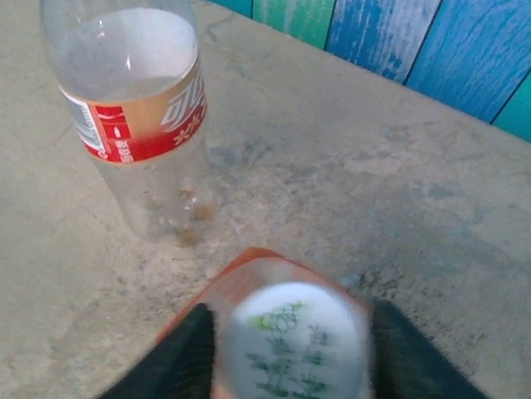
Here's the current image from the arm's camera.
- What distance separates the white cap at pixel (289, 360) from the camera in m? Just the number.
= 0.095
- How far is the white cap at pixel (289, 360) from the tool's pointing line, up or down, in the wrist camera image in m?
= down: 0.007
